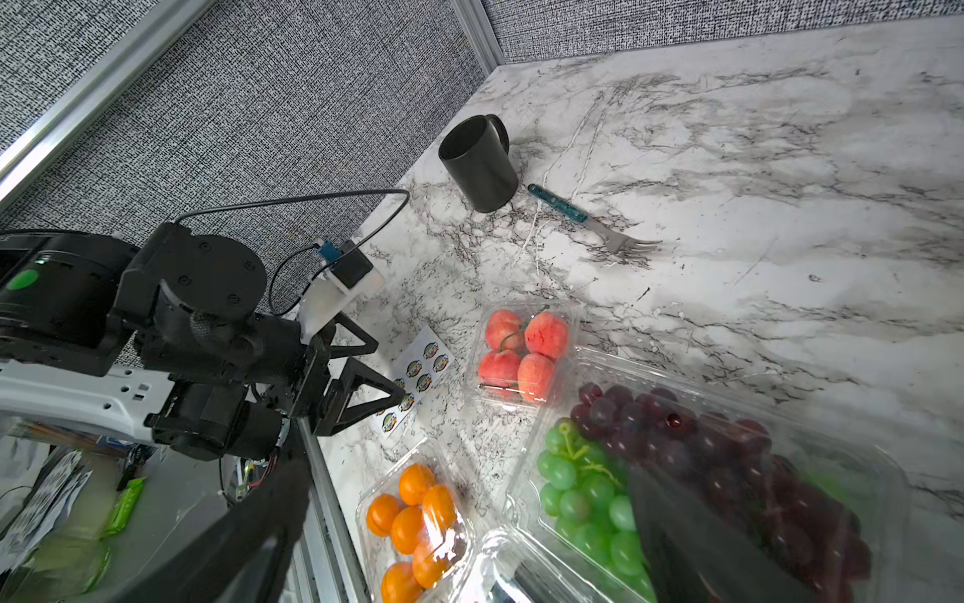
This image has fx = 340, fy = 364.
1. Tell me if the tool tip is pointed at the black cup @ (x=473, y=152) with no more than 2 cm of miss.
nope
